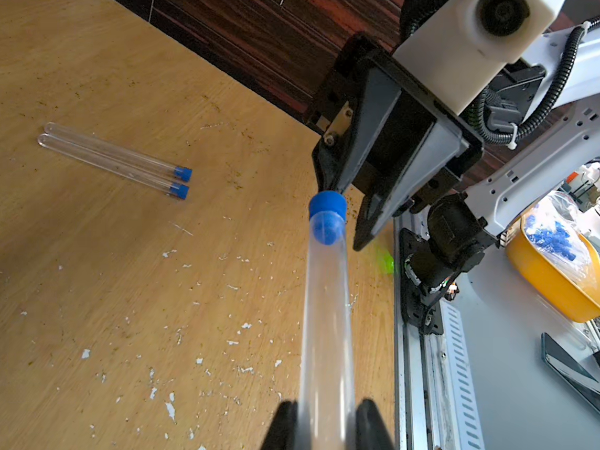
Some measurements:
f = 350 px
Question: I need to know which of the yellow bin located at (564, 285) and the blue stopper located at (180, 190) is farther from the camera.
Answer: The yellow bin

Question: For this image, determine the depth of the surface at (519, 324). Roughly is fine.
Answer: 662mm

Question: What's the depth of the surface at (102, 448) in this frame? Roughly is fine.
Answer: 270mm

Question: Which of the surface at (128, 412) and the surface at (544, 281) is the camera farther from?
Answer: The surface at (544, 281)

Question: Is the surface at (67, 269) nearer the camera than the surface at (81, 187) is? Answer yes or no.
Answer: Yes

